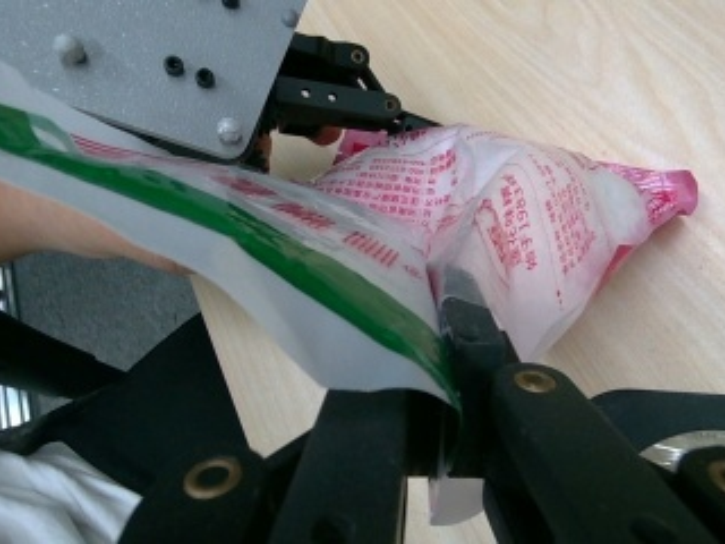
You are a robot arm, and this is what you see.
Which is further off, the surface at (x=16, y=470) or the surface at (x=10, y=320)? Reply in plain English.
The surface at (x=10, y=320) is farther.
Which is closest to the camera between the surface at (x=651, y=128) and the surface at (x=497, y=168)? Reply in plain English.
The closer one is the surface at (x=497, y=168).
How far back from the lens is the surface at (x=150, y=372)? Measure in centimetres. Reply in plain English.
The surface at (x=150, y=372) sits about 39.2 centimetres away.
Determine whether the surface at (x=155, y=400) or the surface at (x=16, y=273) is closer to the camera. Reply in plain English.
The surface at (x=155, y=400), it seems.
Length of the straight line joining the surface at (x=497, y=168) and the surface at (x=150, y=372)? Measure in centimetres. Reply in plain English.
About 33.7 centimetres.
Could you work out the distance between the surface at (x=16, y=470) and the surface at (x=10, y=320)? Measure in centimetres. Reply in plain English.
Around 16.0 centimetres, point to point.
how far apart the surface at (x=155, y=400) and the surface at (x=16, y=273)
Measure in centimetres. Reply in plain English.
115.9 centimetres
